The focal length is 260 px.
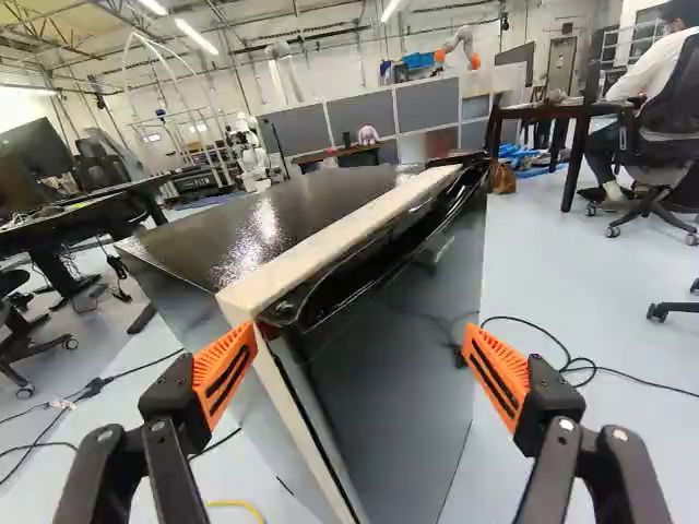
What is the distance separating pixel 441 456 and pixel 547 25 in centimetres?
912.4

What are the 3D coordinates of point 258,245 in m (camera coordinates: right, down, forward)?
(-0.106, -0.028, 0.272)

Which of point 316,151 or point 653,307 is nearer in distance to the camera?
point 653,307

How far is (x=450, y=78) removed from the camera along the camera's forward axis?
3238 millimetres

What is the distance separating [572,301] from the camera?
48.82 inches

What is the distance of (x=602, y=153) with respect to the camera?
1.818 meters

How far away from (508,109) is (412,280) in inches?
118.71

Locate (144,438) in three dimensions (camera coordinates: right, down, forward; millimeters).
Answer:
(-83, 64, 98)

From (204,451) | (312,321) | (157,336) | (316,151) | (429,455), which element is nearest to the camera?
(312,321)

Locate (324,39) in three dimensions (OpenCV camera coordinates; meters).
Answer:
(-0.823, -5.391, 5.961)

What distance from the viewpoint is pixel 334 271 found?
7.91 inches

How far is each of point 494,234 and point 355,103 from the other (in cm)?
234.2

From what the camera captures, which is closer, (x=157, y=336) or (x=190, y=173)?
(x=157, y=336)

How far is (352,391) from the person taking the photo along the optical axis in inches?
8.75

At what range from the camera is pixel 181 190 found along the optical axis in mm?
5115

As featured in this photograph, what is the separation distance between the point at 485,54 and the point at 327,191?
8363 millimetres

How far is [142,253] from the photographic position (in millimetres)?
317

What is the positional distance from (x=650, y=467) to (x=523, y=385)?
4.6cm

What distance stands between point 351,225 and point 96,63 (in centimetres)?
762.5

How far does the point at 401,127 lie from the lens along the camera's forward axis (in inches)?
133.29

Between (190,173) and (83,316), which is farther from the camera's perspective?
(190,173)

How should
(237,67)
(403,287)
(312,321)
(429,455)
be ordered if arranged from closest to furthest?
(312,321), (403,287), (429,455), (237,67)

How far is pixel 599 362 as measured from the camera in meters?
0.946
